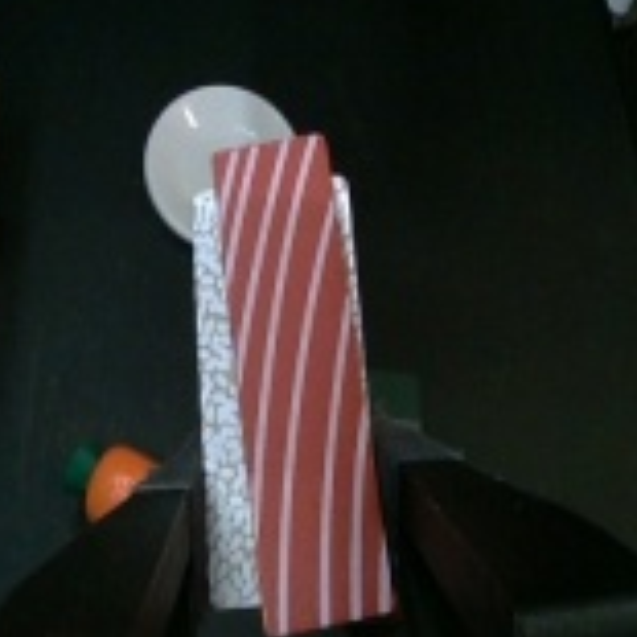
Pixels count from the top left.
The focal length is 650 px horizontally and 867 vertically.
What is the depth value of the spot at 602,265? No need to be exact.
=> 45 centimetres
How much distance separates the camera from the spot at 223,88? No need to be exact.
=> 44 centimetres
What's the distance to the spot at 515,26 from the camera position? No need to be exact.
=> 53 centimetres
